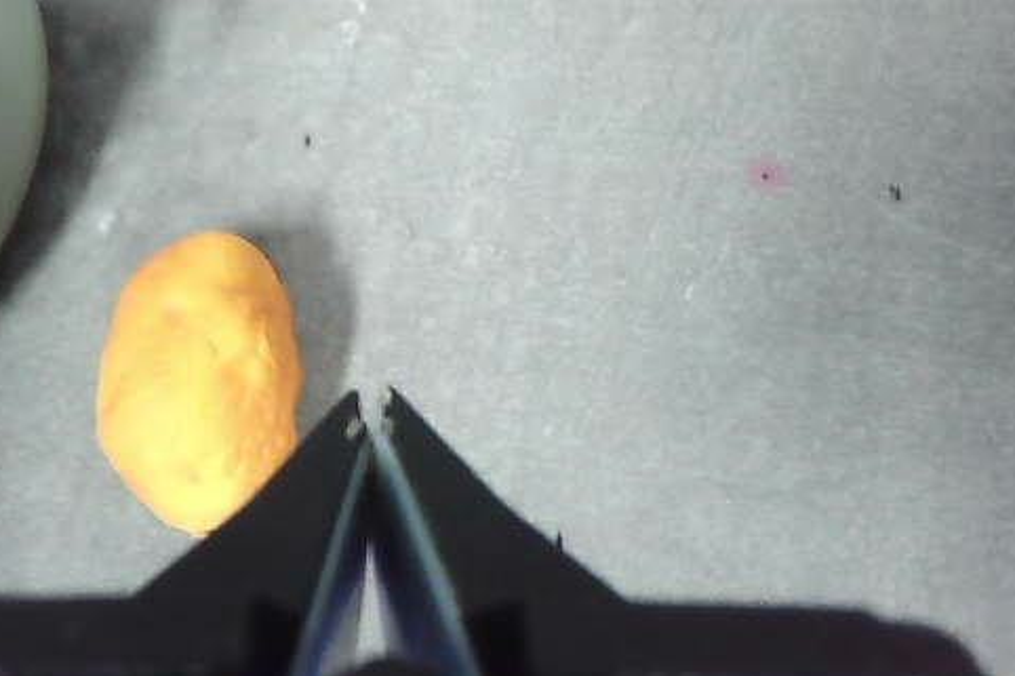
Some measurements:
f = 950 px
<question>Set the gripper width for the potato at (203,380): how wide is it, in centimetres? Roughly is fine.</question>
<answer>6</answer>
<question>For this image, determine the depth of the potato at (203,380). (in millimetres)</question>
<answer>282</answer>
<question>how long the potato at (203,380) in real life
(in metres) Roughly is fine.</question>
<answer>0.09</answer>
